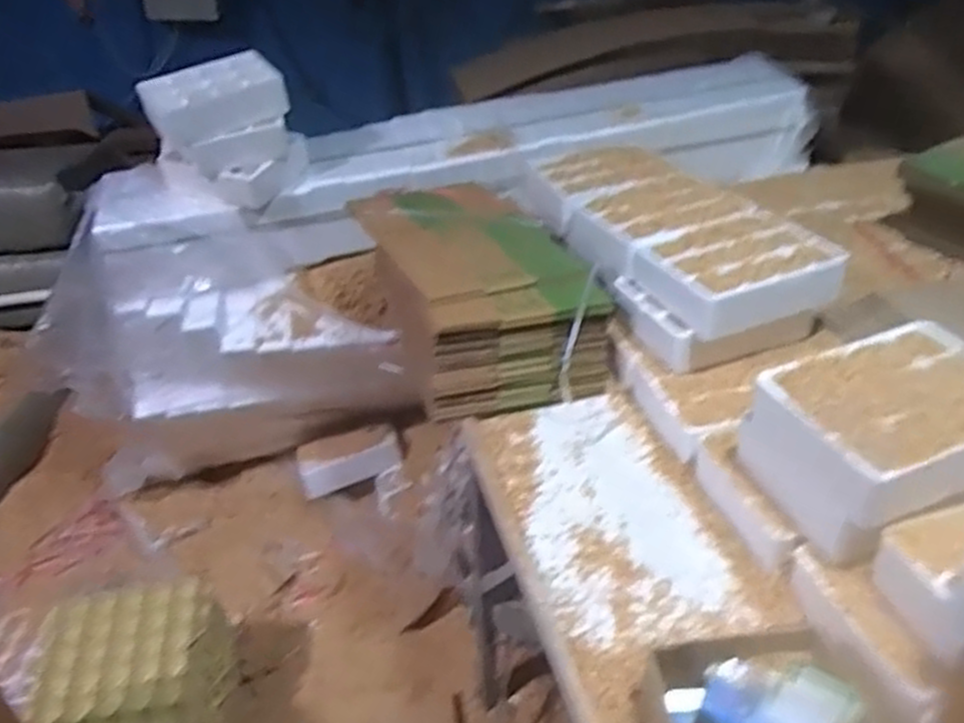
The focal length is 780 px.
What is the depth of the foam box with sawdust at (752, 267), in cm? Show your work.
Edges: (651, 296), (838, 245)
Actual size ~ 28.6 cm
Size in the image = sqrt((838 - 651)**2 + (296 - 245)**2) = 194 px
Depth = focal length * actual size / size in the image = 780 * 28.6 / 194 = 115.0 cm
